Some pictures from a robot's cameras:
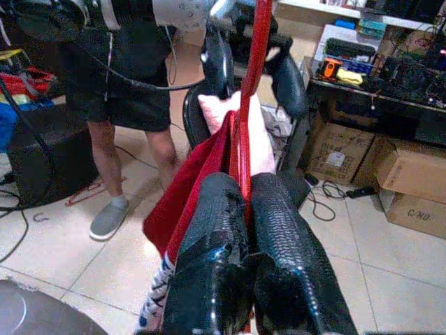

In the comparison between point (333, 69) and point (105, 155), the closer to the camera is point (105, 155).
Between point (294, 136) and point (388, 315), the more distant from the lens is point (294, 136).
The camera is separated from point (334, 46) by 1.436 metres.
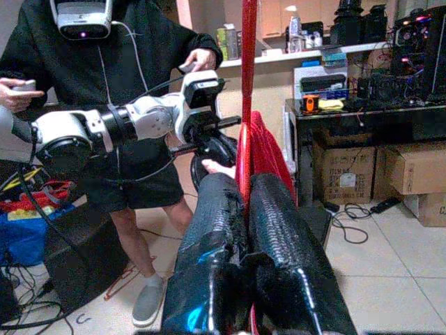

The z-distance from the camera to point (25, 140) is 0.343 metres.
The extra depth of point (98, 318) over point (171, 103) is 0.620 metres.
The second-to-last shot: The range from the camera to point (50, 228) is 1.067 metres.
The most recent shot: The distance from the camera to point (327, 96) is 1.524 metres.
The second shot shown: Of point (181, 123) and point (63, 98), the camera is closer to point (181, 123).
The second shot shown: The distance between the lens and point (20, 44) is 0.757 metres.
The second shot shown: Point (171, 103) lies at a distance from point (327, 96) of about 1.276 metres.
